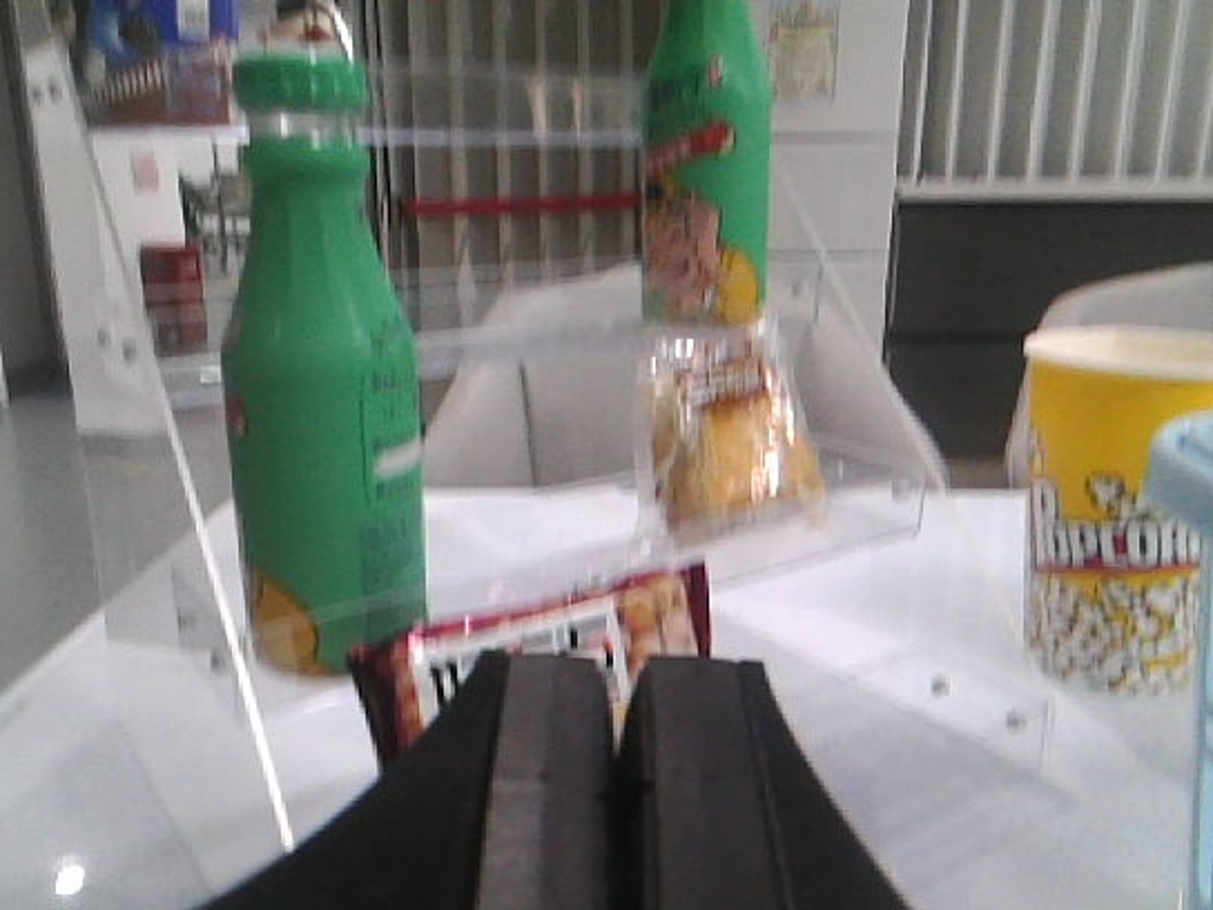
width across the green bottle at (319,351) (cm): 6
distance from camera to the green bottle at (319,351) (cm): 35
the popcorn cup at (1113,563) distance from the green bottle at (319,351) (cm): 42
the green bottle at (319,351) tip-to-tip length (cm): 20
